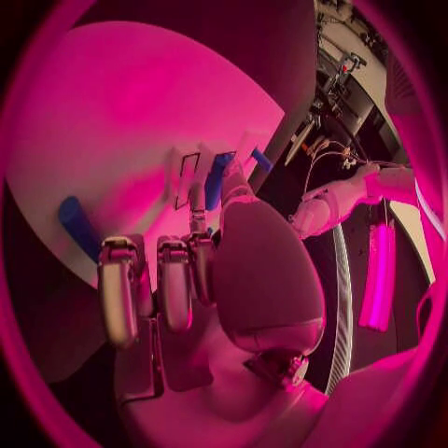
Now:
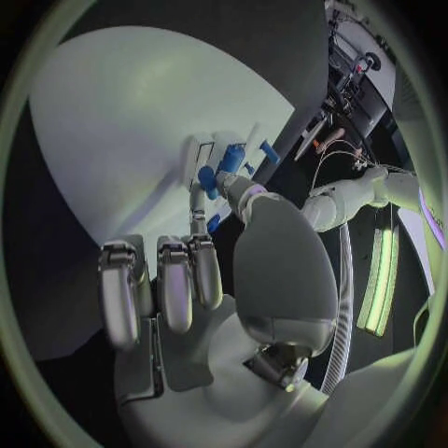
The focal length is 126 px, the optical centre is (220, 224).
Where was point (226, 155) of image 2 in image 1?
[214, 166]
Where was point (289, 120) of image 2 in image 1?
[280, 125]
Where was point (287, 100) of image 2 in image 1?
[277, 103]
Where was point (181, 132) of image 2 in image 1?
[162, 143]
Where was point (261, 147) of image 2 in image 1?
[252, 154]
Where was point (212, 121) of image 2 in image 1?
[197, 129]
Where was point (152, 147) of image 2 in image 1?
[129, 162]
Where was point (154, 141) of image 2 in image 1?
[131, 156]
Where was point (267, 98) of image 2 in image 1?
[256, 102]
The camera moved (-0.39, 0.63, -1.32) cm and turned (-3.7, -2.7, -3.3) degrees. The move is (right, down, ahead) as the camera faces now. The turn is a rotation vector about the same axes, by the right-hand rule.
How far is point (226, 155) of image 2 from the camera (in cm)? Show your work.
In image 1: (214, 166)
Lens distortion: too large to triangulate
Estimated depth ≈ 13.0 cm
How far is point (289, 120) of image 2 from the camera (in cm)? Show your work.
In image 1: (280, 125)
Lens distortion: too large to triangulate
Estimated depth ≈ 25.2 cm
